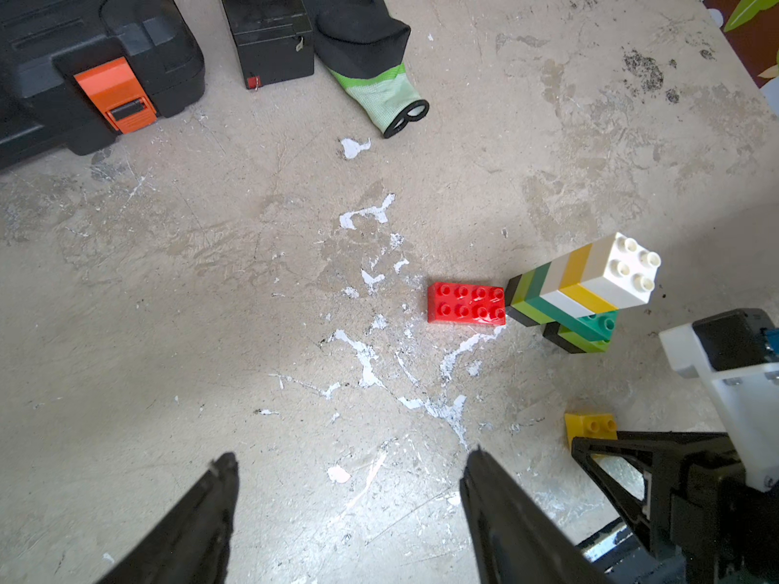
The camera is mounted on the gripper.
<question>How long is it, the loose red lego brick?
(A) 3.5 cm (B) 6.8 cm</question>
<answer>B</answer>
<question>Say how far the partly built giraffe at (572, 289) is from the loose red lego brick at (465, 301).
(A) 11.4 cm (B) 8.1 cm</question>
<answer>B</answer>
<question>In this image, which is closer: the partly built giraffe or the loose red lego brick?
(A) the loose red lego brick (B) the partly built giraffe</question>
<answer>B</answer>
